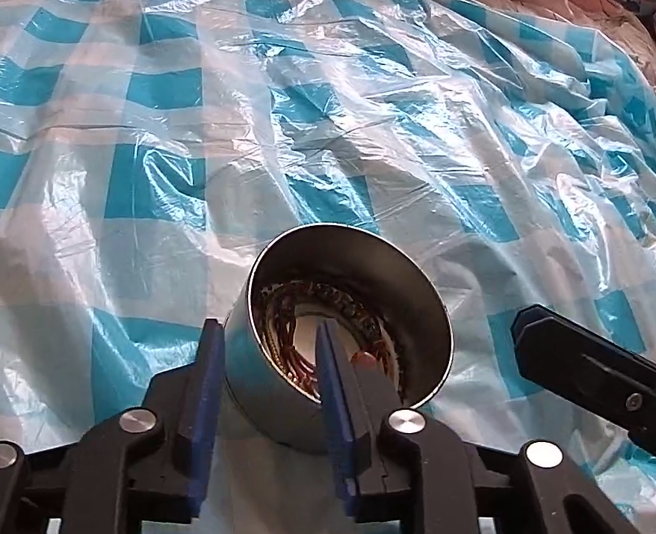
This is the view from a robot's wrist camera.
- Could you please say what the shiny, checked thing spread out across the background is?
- It is a plastic sheet, much like a tablecloth.
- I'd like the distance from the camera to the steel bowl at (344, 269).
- Depth: 0.241 meters.
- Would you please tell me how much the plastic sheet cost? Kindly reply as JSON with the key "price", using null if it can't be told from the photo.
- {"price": null}
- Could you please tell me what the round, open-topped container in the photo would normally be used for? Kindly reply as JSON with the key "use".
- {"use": "holding things such as food, liquids or small items"}
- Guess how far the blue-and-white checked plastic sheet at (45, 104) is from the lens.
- Looks like 0.255 meters.
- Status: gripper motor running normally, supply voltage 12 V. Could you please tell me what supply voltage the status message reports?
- The status message reports a supply voltage of 12 V.
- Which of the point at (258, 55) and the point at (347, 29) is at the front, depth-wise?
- It's the point at (258, 55).
